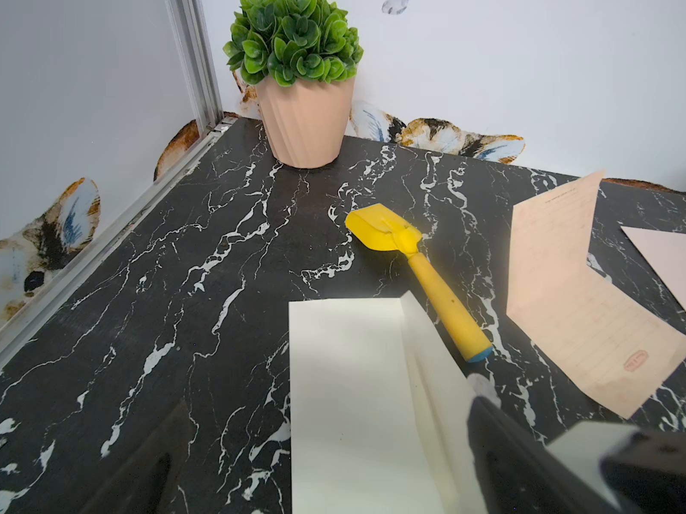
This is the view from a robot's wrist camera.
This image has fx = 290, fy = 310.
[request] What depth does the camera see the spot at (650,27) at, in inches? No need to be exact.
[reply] 14 inches
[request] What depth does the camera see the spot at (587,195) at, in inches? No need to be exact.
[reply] 12 inches
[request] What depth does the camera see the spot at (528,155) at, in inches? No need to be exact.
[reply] 19 inches
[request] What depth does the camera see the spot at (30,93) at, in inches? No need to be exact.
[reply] 10 inches
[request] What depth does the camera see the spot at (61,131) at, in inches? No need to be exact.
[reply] 12 inches
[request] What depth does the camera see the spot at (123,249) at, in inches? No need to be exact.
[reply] 12 inches
